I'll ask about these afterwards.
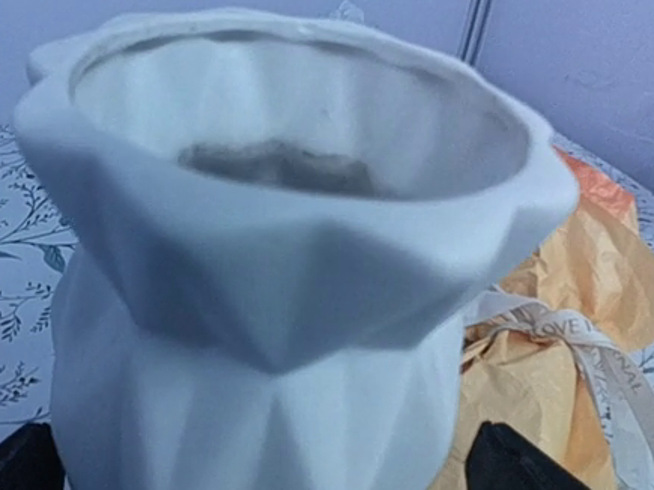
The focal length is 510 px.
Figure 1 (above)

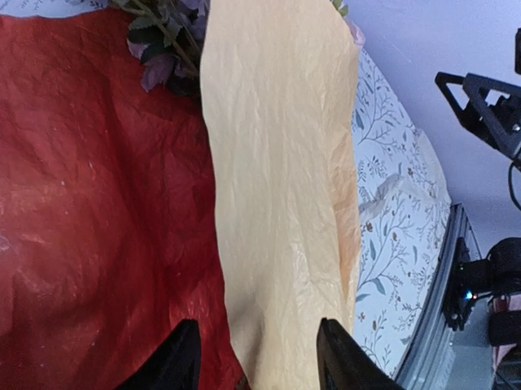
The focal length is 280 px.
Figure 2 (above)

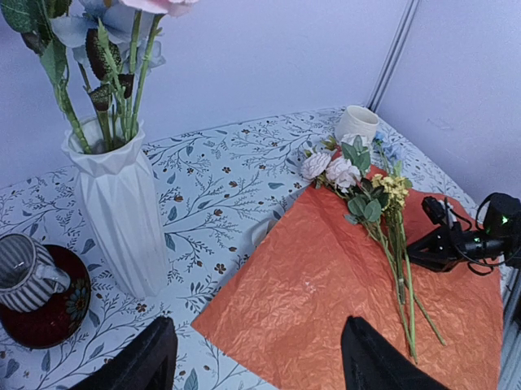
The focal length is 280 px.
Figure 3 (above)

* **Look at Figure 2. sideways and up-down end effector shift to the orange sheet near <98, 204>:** Left by 0.07 m and up by 0.03 m.
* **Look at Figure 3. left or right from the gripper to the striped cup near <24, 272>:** Left.
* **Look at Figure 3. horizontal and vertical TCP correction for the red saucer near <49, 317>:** Left by 0.28 m and down by 0.18 m.
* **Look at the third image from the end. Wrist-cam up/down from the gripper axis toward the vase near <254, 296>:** Up.
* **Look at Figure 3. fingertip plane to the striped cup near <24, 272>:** 0.12 m.
